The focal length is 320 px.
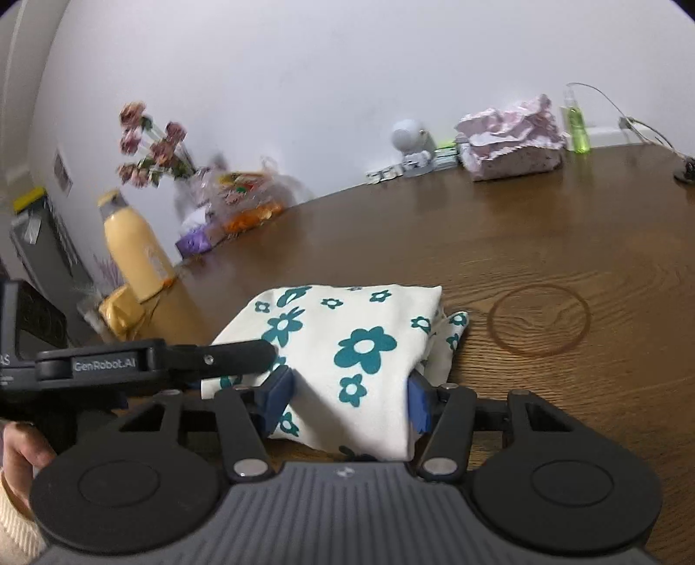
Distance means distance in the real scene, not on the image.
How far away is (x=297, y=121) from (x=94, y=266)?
2616 millimetres

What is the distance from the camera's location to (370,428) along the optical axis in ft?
0.43

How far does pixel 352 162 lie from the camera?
836 millimetres

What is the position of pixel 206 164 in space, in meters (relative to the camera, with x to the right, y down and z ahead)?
(-0.534, -0.501, 1.047)

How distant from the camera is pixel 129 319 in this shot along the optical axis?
0.63 m

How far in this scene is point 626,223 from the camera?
0.803 ft

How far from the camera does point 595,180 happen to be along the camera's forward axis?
13.92 inches

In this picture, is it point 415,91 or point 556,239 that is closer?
point 556,239

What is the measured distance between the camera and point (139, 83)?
929mm

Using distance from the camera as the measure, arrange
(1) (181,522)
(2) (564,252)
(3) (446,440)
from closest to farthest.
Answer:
(1) (181,522), (3) (446,440), (2) (564,252)

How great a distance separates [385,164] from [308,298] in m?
0.71

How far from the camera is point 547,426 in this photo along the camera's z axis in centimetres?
7.2

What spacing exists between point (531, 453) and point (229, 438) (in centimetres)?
6.8

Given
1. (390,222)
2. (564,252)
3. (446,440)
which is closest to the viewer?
(446,440)

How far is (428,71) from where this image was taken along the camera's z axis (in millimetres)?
606

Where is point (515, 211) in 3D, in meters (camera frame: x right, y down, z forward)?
(0.208, -0.112, 0.363)

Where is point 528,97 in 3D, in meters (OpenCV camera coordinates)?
(0.395, -0.450, 0.539)

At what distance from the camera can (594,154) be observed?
1.457 feet

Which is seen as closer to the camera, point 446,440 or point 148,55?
point 446,440

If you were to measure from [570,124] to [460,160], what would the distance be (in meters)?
0.27

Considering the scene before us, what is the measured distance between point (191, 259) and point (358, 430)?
3.278 ft

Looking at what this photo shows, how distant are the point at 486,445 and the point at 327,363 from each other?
85 millimetres

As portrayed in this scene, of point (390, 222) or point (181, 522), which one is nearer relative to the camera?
point (181, 522)
